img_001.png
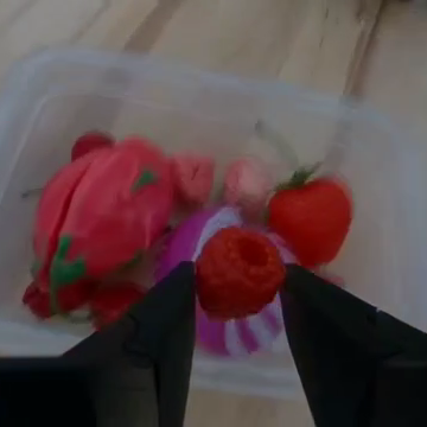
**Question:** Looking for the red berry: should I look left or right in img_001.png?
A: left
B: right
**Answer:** A

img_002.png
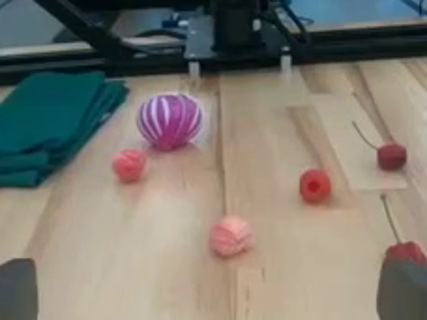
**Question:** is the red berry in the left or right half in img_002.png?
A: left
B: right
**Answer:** B

